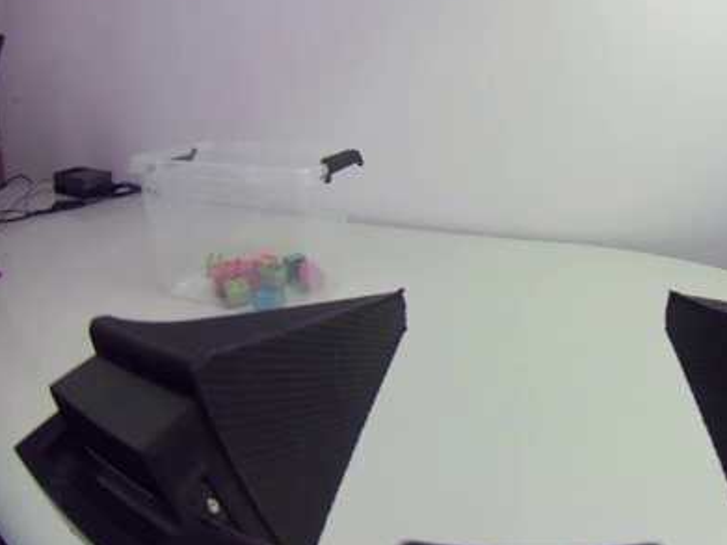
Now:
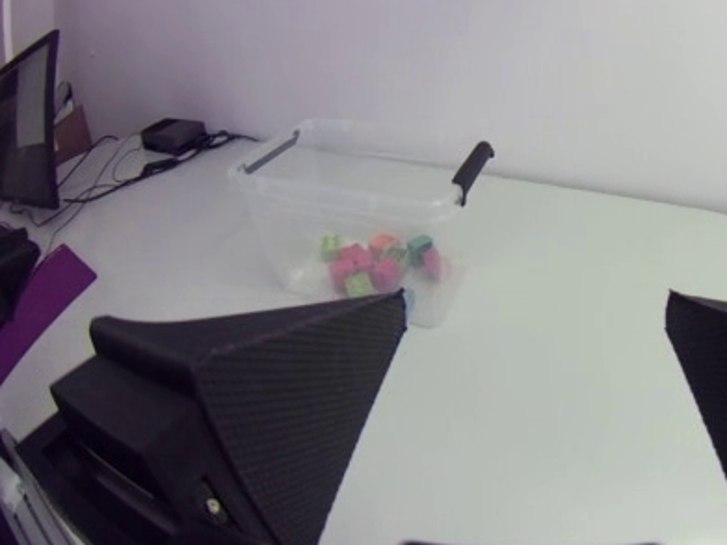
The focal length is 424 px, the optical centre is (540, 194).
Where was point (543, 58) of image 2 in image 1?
[416, 105]
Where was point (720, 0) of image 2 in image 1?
[573, 42]
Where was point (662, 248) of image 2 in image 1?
[533, 269]
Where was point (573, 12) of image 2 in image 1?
[443, 61]
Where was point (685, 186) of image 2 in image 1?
[555, 221]
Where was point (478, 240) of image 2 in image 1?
[353, 265]
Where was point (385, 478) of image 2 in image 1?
hidden
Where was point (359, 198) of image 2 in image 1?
[240, 170]
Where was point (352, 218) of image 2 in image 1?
[232, 198]
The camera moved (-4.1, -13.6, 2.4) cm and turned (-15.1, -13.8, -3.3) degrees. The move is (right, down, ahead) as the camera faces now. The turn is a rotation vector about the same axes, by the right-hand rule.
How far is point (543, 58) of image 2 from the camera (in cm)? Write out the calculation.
Match in image 1: (416, 105)
Lens distortion: small
Corrected for the turn = (416, 105) rotated by (15.1, 13.8, 3.3) degrees = (524, -20)
Parallax in y = -20 - 58 = -78 px
Pixels from centre = -20 - 194 = -214 px
Depth = (focal length * move down - pixels from centre * move ahead) / parallax = (424 * (-13.6) - (-214) * 2.4) / (-78) = (-5766.4 - (-513.6)) / (-78) = -5252.8 / (-78) = 67.3 cm
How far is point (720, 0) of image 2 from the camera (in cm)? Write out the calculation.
Match in image 1: (573, 42)
Lens distortion: too large to triangulate
Depth ≈ 57.1 cm
